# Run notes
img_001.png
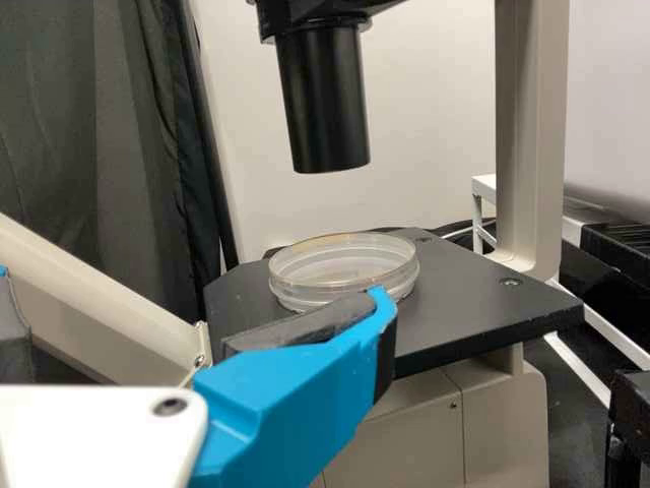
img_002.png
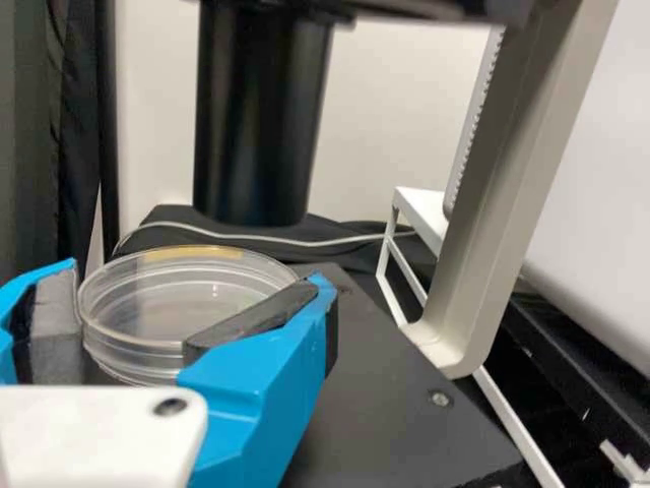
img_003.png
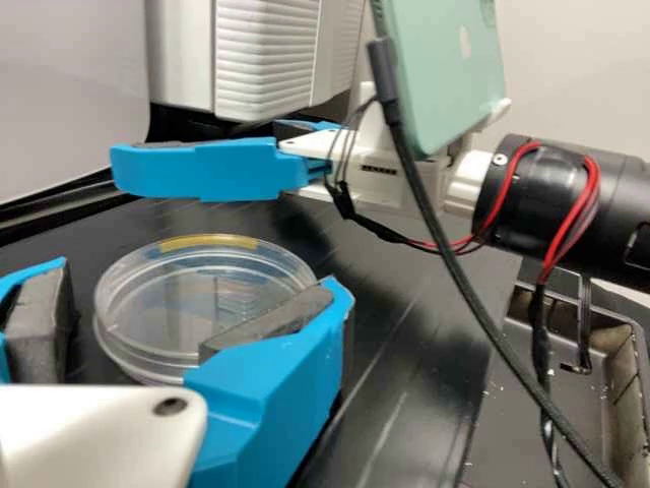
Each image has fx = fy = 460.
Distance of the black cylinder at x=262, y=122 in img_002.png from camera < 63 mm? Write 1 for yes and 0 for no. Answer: 0
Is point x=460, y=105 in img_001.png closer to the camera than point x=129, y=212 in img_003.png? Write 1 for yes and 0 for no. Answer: 0
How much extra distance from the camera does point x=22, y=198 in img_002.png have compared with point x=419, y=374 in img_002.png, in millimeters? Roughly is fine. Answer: Approx. 462 mm.
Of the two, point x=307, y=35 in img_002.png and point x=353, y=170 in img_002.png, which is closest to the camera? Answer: Point x=307, y=35 in img_002.png.
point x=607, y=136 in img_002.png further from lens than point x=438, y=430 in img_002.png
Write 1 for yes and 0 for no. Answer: 1
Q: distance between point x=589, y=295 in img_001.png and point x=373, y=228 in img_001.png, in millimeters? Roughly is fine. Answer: Approx. 529 mm.
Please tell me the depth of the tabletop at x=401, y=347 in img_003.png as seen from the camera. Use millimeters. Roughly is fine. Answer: Approx. 210 mm.
